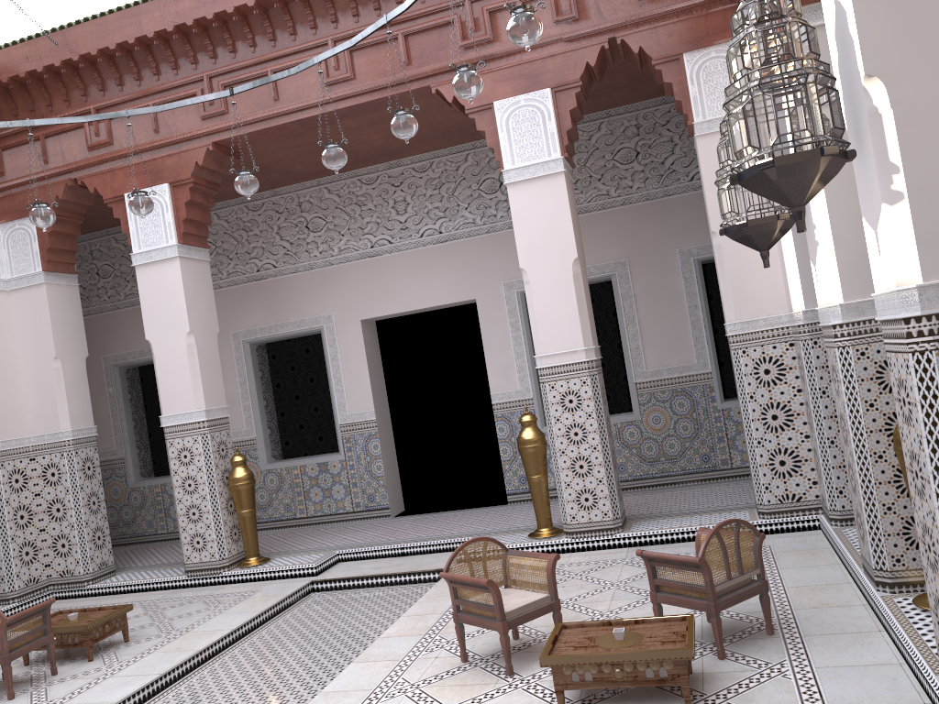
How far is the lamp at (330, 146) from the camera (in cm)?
251.0
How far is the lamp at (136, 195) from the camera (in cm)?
270.1
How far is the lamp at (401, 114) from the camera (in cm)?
230.8
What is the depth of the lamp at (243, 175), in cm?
265.0
